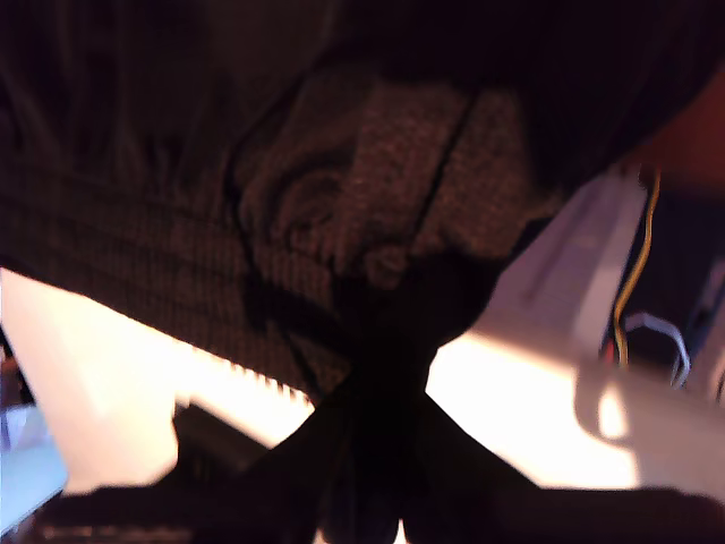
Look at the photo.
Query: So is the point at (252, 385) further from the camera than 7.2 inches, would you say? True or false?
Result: true
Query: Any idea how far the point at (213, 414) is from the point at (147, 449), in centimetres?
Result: 16.1 centimetres
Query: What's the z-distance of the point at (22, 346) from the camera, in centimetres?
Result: 52.4 centimetres
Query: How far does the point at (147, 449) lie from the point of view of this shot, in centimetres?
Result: 45.5 centimetres
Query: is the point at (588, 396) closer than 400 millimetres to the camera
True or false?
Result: true
